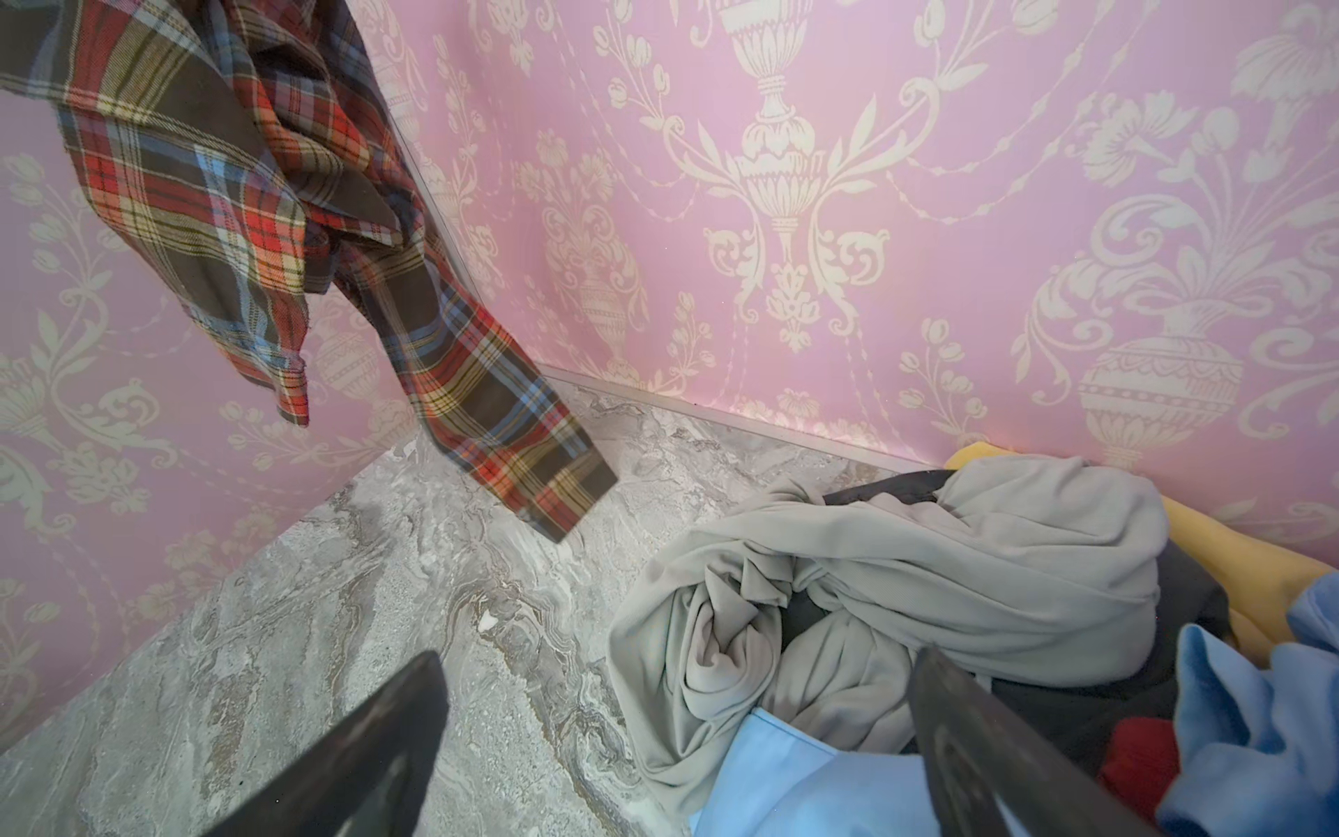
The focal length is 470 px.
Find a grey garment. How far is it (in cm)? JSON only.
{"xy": [1015, 573], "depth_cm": 26.1}
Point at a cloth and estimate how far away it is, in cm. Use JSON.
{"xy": [1141, 765], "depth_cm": 20.7}
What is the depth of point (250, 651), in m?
0.492
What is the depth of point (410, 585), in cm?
50.8
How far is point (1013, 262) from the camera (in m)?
0.343
